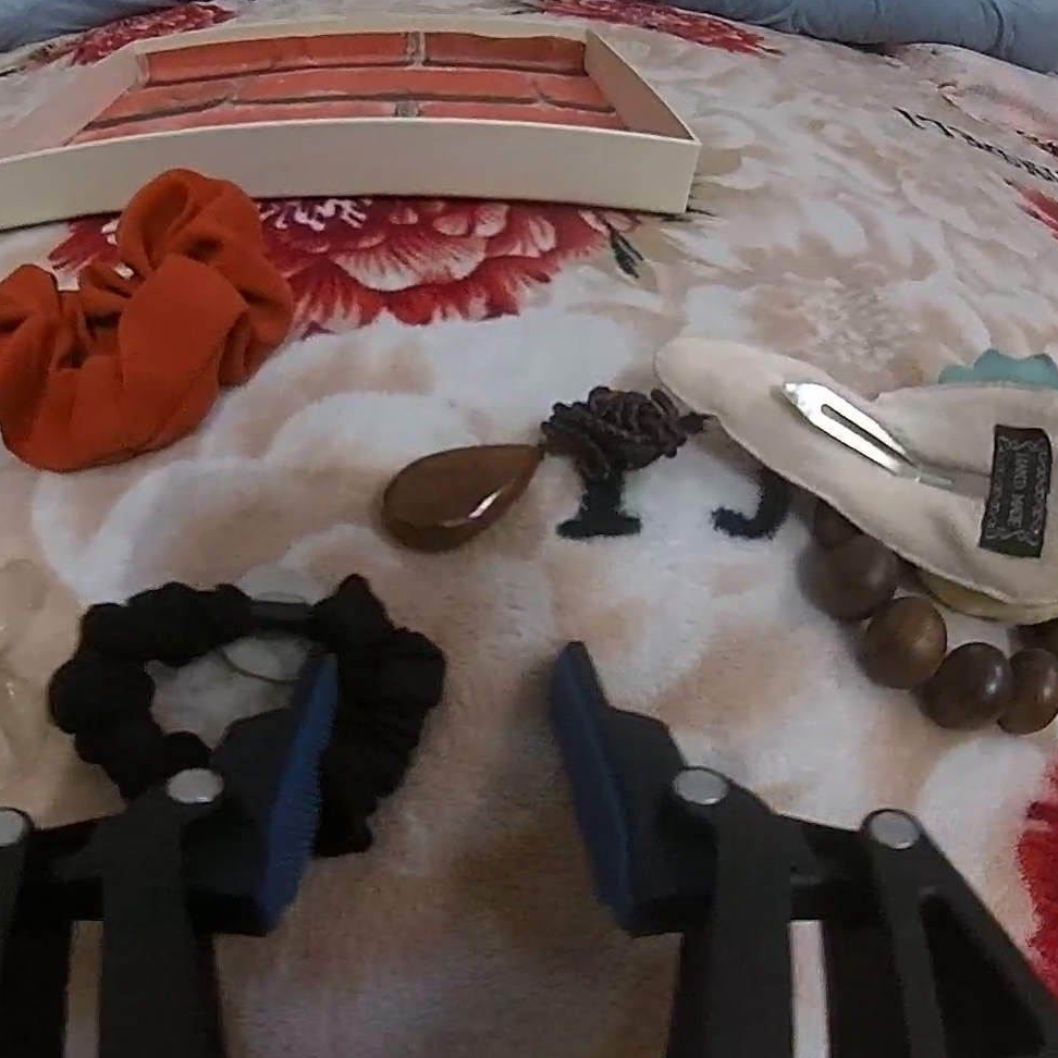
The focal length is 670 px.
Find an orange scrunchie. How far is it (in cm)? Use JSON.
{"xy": [100, 372], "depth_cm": 14.9}
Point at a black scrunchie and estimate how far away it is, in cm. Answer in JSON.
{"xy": [390, 667], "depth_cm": 11.4}
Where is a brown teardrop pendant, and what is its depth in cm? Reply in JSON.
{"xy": [451, 495], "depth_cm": 14.9}
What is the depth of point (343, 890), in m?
0.091
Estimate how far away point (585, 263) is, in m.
0.231
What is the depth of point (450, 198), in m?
0.263
